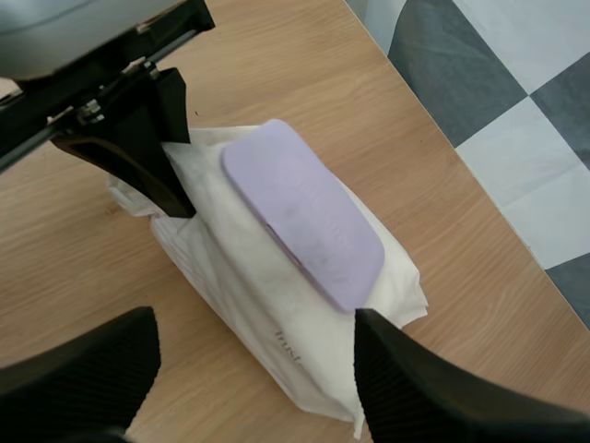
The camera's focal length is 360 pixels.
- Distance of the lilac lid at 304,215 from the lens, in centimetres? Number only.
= 18.4
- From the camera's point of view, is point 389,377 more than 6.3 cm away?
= Yes
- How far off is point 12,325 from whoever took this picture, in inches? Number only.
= 8.2
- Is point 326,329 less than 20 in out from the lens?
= Yes
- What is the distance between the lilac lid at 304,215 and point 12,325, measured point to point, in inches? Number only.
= 7.2
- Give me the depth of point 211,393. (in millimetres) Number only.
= 223
